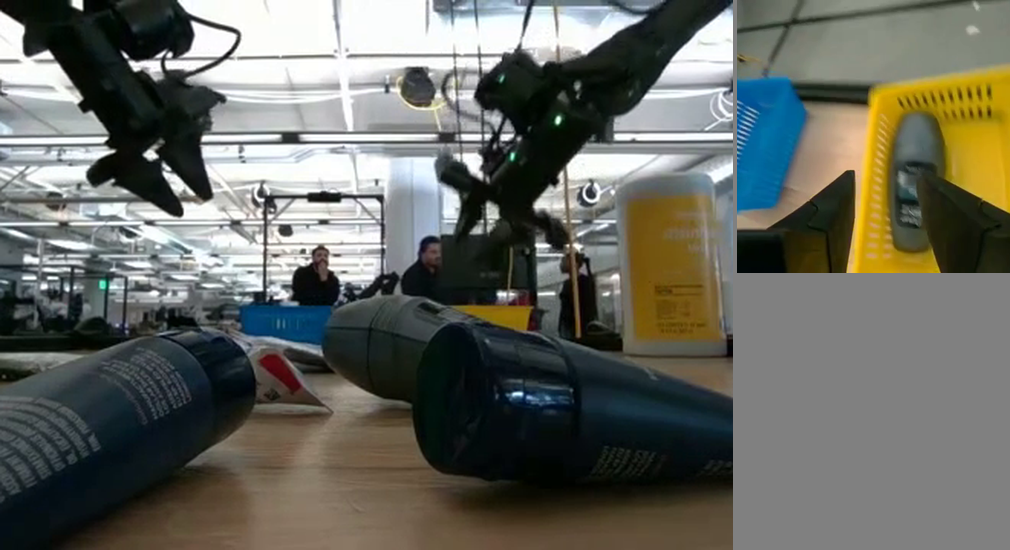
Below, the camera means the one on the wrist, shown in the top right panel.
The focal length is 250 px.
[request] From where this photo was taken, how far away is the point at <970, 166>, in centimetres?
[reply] The depth is 20.9 cm.
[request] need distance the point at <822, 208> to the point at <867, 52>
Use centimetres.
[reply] Estimated: 157.0 cm.
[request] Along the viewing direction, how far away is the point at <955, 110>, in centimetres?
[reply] About 21.2 cm from the camera.
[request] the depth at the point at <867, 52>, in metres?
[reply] 1.538 m.
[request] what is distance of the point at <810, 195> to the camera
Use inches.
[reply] About 10.3 in from the camera.
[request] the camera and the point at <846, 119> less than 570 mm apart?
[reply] Yes.
